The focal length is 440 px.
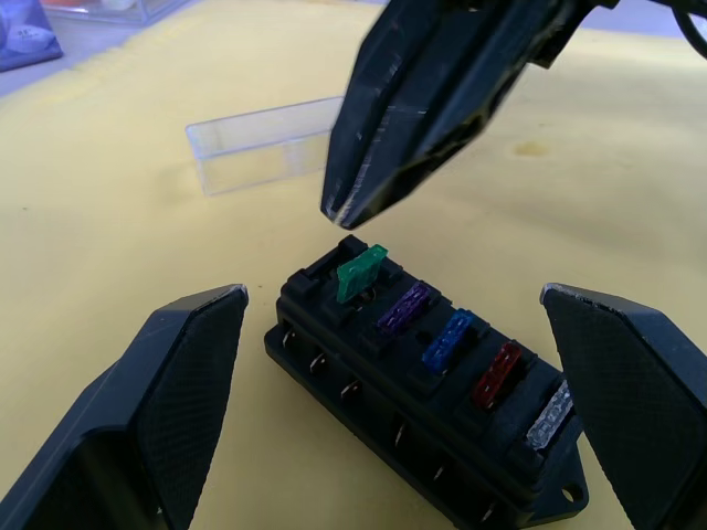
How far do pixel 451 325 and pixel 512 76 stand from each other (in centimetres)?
6.8

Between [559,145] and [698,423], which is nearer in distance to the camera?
[698,423]

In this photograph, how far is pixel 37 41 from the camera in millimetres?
354

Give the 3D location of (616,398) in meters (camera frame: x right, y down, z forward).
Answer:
(0.045, 0.023, 0.073)

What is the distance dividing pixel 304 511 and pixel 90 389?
75 millimetres

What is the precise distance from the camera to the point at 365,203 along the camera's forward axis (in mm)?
90

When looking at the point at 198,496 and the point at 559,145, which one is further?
the point at 559,145

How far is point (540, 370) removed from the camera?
0.389 feet

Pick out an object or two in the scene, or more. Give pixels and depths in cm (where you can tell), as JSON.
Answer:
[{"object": "purple fuse", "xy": [402, 307], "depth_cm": 12.9}, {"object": "green fuse", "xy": [360, 274], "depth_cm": 13.2}, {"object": "clear cover", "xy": [265, 144]}, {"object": "black fuse box", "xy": [425, 388], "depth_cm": 11.3}]

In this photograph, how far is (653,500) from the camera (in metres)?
0.065

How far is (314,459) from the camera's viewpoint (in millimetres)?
127

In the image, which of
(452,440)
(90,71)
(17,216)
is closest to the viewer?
(452,440)

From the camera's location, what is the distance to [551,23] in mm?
88

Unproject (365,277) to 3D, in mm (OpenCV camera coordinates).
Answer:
(4, 5, 134)

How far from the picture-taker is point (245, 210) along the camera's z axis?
0.204 m

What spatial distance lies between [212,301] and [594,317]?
2.88 inches

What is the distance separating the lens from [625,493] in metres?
0.071

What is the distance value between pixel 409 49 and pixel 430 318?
0.076m
